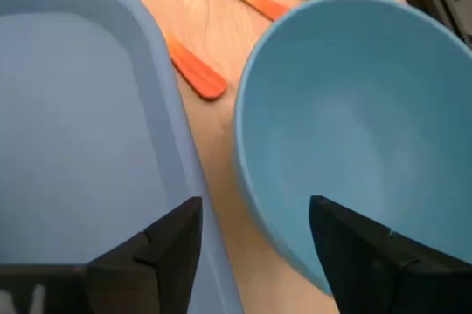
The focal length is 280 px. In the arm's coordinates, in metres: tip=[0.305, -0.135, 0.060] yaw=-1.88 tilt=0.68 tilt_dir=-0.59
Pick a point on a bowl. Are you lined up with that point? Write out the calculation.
Bowl: at (371, 114)
Spot straight below the gripper: (255, 205)
Offset right in the image ≈ 0.095 m
Offset up in the image ≈ 0.068 m
Image right, in the arm's axes = (cos(yaw), sin(yaw)) = (cos(-1.88), sin(-1.88)) = (-0.304, -0.953)
Image up, in the arm's axes = (-sin(yaw), cos(yaw)) = (0.953, -0.304)
Move = offset right × image right + offset up × image up = 0.095 × (-0.304, -0.953) + 0.068 × (0.953, -0.304) = (0.036, -0.111) m
New position = tip + move = (0.305, -0.135) + (0.036, -0.111) = (0.341, -0.246) m
Distance to move = √(0.036² + (-0.111)²) = 0.117 m
Lined up (within 0.02 m)? 0.117 ≥ 0.02, so no
